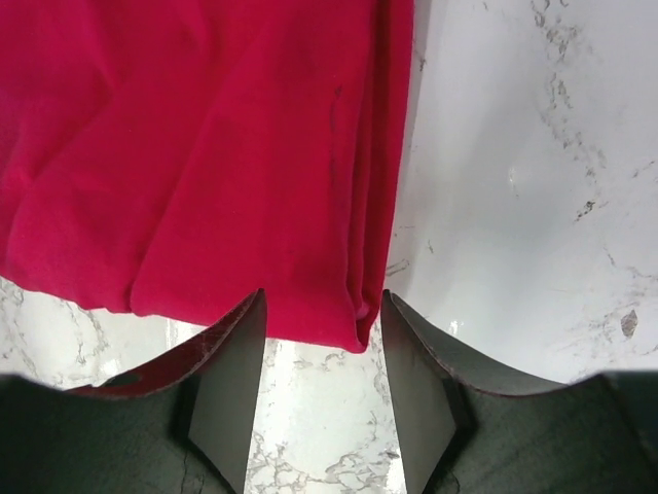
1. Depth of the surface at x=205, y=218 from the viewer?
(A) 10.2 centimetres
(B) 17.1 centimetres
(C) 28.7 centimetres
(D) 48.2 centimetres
B
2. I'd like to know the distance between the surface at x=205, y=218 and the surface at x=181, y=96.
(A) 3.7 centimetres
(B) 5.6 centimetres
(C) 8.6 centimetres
B
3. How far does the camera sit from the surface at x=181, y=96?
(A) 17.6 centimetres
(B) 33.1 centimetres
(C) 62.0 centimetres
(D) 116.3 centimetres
A
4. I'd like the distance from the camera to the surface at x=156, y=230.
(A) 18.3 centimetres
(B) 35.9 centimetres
A
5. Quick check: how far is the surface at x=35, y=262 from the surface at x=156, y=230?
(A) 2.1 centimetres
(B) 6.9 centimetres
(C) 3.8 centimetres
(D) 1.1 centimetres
B
